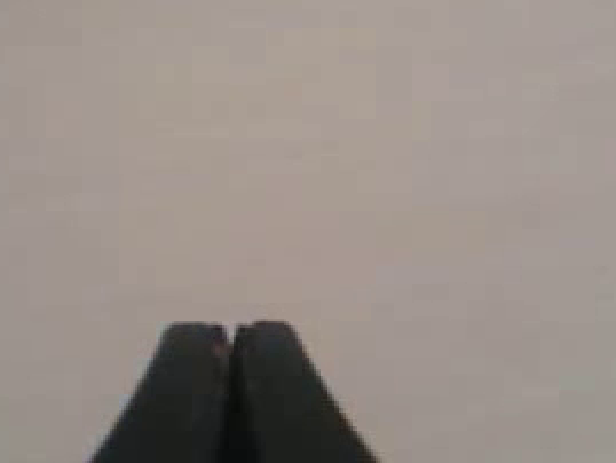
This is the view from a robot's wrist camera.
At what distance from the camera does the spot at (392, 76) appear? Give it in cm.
47.4
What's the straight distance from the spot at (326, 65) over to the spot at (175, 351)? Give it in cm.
38.5
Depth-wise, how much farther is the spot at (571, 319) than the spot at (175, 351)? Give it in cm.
25.7
